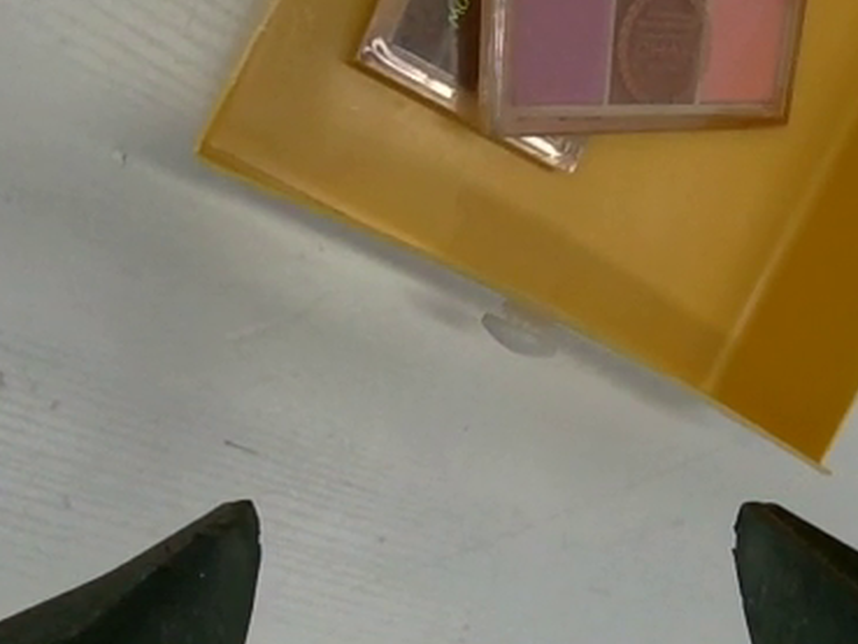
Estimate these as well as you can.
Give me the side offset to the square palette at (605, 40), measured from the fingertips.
2.9 cm right, more or less.
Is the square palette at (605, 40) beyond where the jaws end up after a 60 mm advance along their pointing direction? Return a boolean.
true
